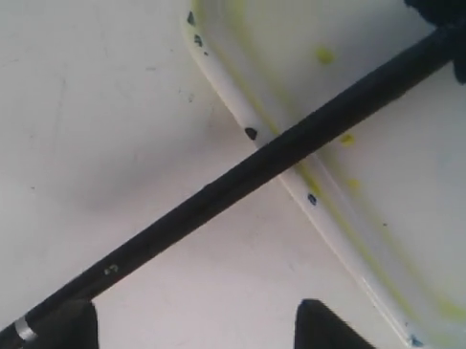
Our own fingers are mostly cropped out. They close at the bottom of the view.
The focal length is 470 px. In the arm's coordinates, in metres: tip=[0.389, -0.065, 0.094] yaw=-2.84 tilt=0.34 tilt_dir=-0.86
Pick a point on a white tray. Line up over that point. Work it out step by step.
White tray: pixel (400, 193)
Where the gripper would land: (219, 277)
Error right in the image ≈ 0.070 m
Error up in the image ≈ 0.035 m
Image right, in the arm's axes = (cos(yaw), sin(yaw)) = (cos(-2.84), sin(-2.84)) = (-0.955, -0.297)
Image up, in the arm's axes = (-sin(yaw), cos(yaw)) = (0.297, -0.955)
Move = error right × image right + error up × image up = 0.070 × (-0.955, -0.297) + 0.035 × (0.297, -0.955) = (-0.056, -0.054) m
Target = tip + move = (0.389, -0.065) + (-0.056, -0.054) = (0.333, -0.119) m
Distance to move = √((-0.056)² + (-0.054)²) = 0.078 m
Lined up to begin with (within 0.02 m)? 0.078 ≥ 0.02, so no
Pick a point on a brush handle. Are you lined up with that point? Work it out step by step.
Brush handle: pixel (381, 86)
Where the gripper would land: (219, 277)
Error right in the image ≈ 0.058 m
Error up in the image ≈ 0.073 m
Image right, in the arm's axes = (cos(yaw), sin(yaw)) = (cos(-2.84), sin(-2.84)) = (-0.955, -0.297)
Image up, in the arm's axes = (-sin(yaw), cos(yaw)) = (0.297, -0.955)
Move = error right × image right + error up × image up = 0.058 × (-0.955, -0.297) + 0.073 × (0.297, -0.955) = (-0.034, -0.087) m
Target = tip + move = (0.389, -0.065) + (-0.034, -0.087) = (0.355, -0.152) m
Distance to move = √((-0.034)² + (-0.087)²) = 0.093 m
Lined up (within 0.02 m)? 0.093 ≥ 0.02, so no
